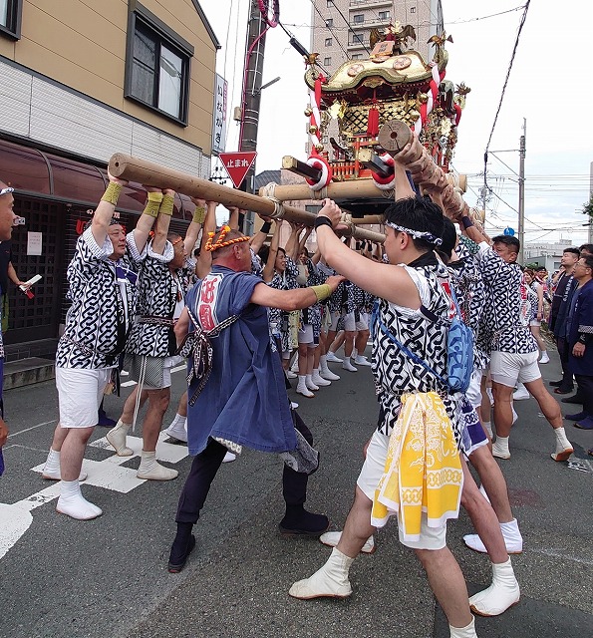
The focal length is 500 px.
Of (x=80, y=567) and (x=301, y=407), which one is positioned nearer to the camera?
(x=80, y=567)

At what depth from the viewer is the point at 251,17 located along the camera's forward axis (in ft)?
24.7

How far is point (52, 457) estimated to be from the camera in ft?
12.3

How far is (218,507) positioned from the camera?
342 centimetres

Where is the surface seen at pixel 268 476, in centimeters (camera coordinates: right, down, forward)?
(-22, 126, 398)

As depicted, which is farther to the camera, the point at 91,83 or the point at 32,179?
the point at 91,83

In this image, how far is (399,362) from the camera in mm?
2178

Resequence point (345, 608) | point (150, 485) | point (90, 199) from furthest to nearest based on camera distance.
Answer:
point (90, 199) → point (150, 485) → point (345, 608)

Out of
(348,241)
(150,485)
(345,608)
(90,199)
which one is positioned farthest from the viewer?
(90,199)

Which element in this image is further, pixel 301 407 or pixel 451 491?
pixel 301 407

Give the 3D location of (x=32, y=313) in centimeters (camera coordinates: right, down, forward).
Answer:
(-422, -9, 793)

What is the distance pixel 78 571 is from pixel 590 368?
5.44 m

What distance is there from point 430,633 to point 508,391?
2653 millimetres

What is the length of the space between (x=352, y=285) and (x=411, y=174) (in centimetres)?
525

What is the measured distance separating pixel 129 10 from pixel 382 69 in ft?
24.0

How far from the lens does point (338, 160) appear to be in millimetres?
4340

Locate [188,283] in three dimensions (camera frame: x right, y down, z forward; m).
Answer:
(-1.18, -0.39, 5.46)

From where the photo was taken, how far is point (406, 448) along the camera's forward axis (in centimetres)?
200

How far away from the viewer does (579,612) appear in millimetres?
2461

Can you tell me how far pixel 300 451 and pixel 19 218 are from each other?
4660 millimetres

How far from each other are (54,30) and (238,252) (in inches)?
293

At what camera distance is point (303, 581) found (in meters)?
2.51

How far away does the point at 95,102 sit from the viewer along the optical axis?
29.0 feet
